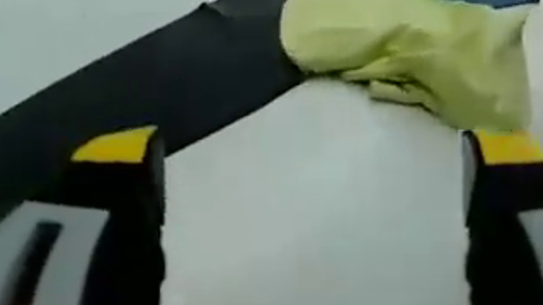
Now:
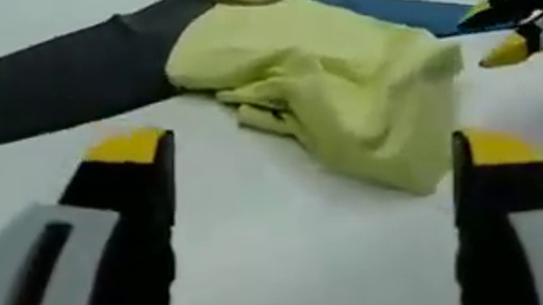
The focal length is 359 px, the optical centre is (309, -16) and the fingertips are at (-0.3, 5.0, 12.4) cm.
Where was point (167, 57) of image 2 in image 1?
[280, 42]
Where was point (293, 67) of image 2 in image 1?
[408, 43]
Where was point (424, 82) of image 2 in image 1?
[510, 48]
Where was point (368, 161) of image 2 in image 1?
[488, 116]
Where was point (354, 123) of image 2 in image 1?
[477, 86]
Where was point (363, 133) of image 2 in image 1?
[485, 94]
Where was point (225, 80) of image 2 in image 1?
[352, 60]
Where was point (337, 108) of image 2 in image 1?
[464, 74]
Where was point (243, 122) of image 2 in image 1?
[375, 97]
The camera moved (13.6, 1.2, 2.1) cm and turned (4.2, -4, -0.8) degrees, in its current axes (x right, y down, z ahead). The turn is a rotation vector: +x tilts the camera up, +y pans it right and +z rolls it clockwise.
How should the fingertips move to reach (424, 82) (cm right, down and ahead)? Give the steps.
Match in image 1: (510, 48)
Lens distortion: too large to triangulate
Estimated depth ≈ 29.0 cm
Right of the camera ≈ 9.9 cm
Down from the camera ≈ 8.5 cm
Offset = (right, down, depth) − fingertips = (9.9, 8.5, 29.0) − (-0.3, 5.0, 12.4) = (10.2, 3.5, 16.6) cm
Between the fingers? no
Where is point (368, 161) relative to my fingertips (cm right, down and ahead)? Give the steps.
Match in image 1: (488, 116)
Lens distortion: too large to triangulate
Estimated depth ≈ 23.9 cm
Right of the camera ≈ 4.4 cm
Down from the camera ≈ 13.0 cm
Offset = (right, down, depth) − fingertips = (4.4, 13.0, 23.9) − (-0.3, 5.0, 12.4) = (4.7, 8.0, 11.5) cm
Between the fingers? no
